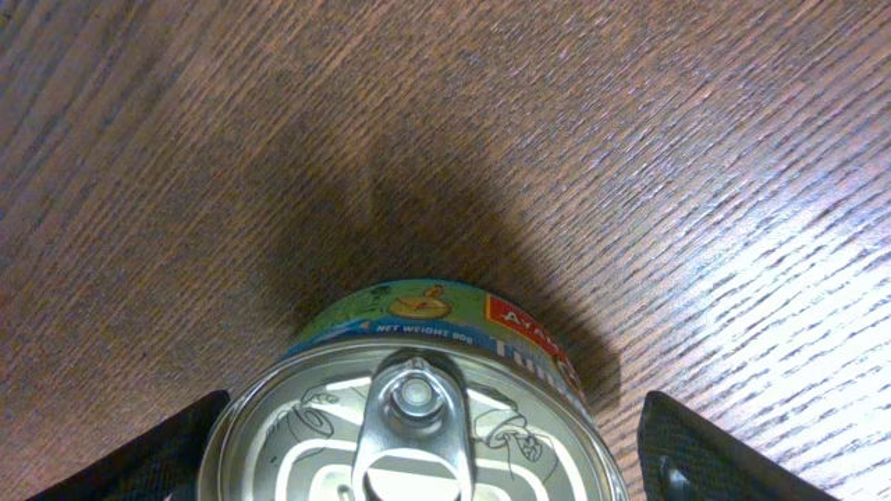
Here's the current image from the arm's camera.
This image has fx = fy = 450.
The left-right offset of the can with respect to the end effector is 0.3cm left.
